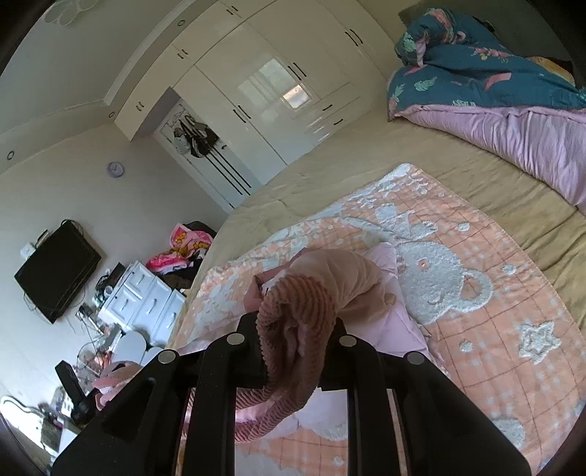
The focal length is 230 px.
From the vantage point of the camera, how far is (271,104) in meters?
2.200

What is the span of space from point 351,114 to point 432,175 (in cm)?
213.5

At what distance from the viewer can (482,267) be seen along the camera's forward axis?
257 millimetres

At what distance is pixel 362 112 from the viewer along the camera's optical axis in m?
2.176

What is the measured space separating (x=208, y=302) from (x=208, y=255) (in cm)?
57.4

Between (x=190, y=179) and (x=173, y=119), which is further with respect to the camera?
(x=190, y=179)

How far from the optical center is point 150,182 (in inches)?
98.33

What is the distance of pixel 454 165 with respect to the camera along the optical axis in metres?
0.462

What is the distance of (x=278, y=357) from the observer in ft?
0.236

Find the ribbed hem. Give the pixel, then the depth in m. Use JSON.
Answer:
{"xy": [293, 311], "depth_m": 0.070}

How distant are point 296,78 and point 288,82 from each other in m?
0.104

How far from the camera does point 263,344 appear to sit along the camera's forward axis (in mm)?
72

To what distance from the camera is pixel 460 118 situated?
441 millimetres

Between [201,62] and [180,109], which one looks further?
[180,109]

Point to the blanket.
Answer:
[494, 330]

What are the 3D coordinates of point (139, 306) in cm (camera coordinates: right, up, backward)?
(-116.4, -50.6, -138.9)

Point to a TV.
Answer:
(55, 271)

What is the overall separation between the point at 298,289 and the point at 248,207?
5.023ft

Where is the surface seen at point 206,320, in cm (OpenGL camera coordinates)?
(-30.6, -28.7, -73.8)

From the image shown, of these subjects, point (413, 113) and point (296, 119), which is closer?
point (413, 113)
